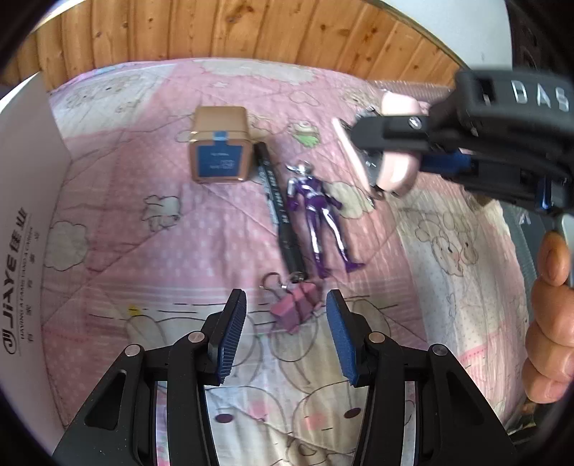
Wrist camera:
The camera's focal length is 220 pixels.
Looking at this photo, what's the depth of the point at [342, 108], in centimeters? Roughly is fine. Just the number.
30
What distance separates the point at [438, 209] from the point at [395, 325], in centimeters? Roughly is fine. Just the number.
18
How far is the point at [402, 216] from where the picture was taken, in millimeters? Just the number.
212
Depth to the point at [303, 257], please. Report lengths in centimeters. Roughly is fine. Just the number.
15
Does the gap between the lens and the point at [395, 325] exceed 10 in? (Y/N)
N.
